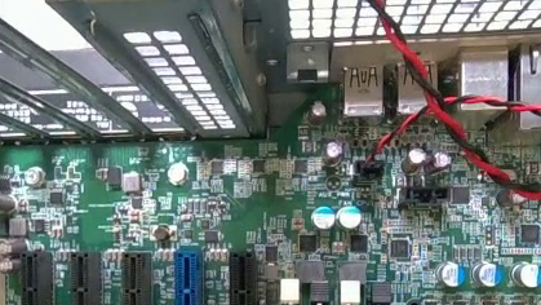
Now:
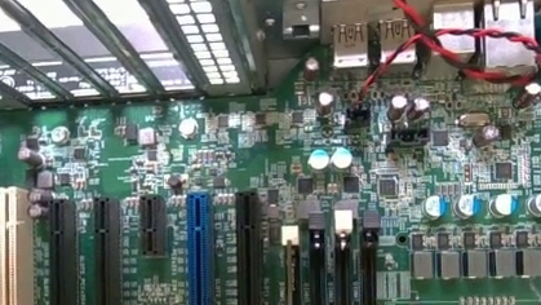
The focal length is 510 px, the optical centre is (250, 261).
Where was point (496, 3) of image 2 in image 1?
[535, 53]
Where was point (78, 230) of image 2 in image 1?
[54, 283]
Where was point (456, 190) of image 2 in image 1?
[476, 254]
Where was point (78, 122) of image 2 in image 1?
[54, 162]
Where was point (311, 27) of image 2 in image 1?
[319, 73]
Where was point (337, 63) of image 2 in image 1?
[347, 111]
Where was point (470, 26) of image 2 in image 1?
[503, 77]
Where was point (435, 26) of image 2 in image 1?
[463, 77]
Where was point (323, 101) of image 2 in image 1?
[330, 152]
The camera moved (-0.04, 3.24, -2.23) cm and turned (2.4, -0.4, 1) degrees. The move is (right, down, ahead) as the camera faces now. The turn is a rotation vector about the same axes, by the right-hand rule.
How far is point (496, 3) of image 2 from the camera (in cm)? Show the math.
Same point in image 1: (535, 53)
Lens distortion: small
Without the rotation = (535, 53) rotated by (-2.4, 0.4, -1) degrees = (532, 72)
Parallax in y = 72 - 3 = 69 px
Pixels from centre = 72 - 261 = -189 px
Depth = (focal length * move down - pixels from centre * move ahead) / parallax = (510 * 3.24 - (-189) * (-2.23)) / 69 = (1652.4 - 421.47) / 69 = 1230.93 / 69 = 17.8 cm
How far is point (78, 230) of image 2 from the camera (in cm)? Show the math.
Same point in image 1: (54, 283)
Lens distortion: small
Without the rotation = (54, 283) rotated by (-2.4, 0.4, -1) degrees = (58, 308)
Parallax in y = 308 - 230 = 78 px
Pixels from centre = 308 - 261 = 47 px
Depth = (focal length * move down - pixels from centre * move ahead) / parallax = (510 * 3.24 - 47 * (-2.23)) / 78 = (1652.4 - (-104.81)) / 78 = 1757.21 / 78 = 22.5 cm
